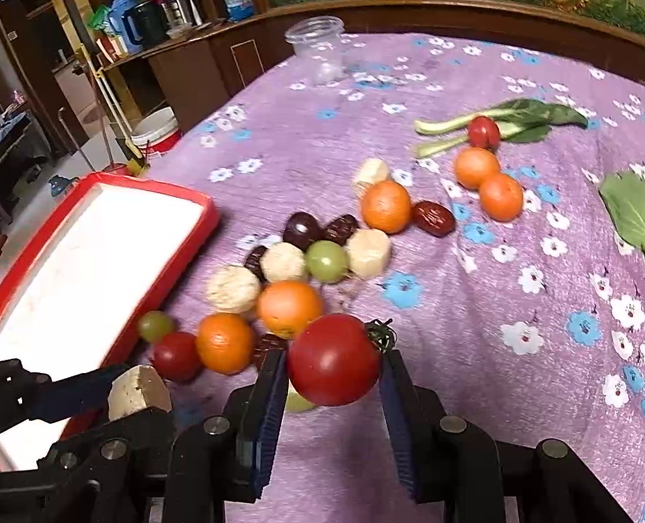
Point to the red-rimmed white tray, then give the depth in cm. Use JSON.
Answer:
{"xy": [203, 205], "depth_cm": 27.9}

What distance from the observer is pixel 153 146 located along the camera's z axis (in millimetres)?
1670

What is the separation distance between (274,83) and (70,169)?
313.0 cm

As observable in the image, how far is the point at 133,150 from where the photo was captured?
6.166 feet

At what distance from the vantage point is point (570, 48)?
2.483ft

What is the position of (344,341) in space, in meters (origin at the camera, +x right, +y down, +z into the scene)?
(0.007, 0.025, 0.108)

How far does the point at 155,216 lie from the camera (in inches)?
11.98

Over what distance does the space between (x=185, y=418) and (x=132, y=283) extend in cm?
13.1

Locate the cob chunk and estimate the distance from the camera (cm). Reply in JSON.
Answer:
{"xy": [138, 389], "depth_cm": 12.3}

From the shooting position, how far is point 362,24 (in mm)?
1041

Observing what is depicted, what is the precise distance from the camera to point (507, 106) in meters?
0.298

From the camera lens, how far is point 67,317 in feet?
0.813

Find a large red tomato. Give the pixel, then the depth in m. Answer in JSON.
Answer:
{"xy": [334, 359], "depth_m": 0.105}

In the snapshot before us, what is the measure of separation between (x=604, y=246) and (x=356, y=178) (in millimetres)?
196

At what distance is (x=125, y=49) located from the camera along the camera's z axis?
1322 mm

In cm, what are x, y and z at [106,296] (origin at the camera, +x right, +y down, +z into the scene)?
(-18.3, 2.8, 25.5)

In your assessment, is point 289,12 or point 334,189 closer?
point 334,189

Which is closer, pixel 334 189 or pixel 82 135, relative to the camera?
pixel 334 189

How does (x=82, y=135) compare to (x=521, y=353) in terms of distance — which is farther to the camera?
(x=82, y=135)

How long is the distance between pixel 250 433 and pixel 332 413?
106mm
